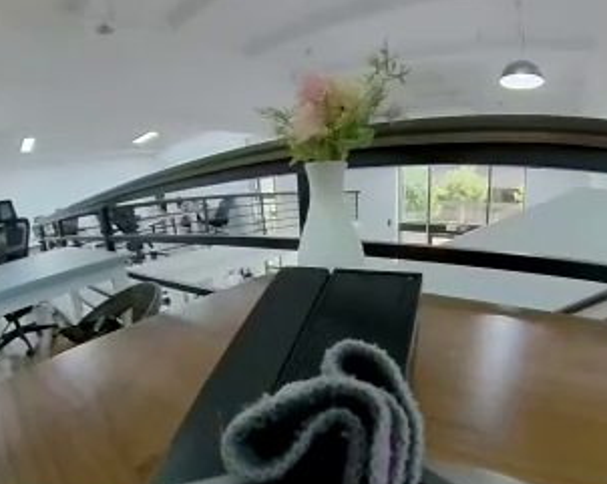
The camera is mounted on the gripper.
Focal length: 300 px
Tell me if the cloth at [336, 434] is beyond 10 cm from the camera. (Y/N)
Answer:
N
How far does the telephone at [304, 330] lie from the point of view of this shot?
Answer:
roughly 20.2 cm
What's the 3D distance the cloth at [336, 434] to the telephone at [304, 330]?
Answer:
roughly 12.7 cm
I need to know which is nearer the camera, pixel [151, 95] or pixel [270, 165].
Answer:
pixel [270, 165]
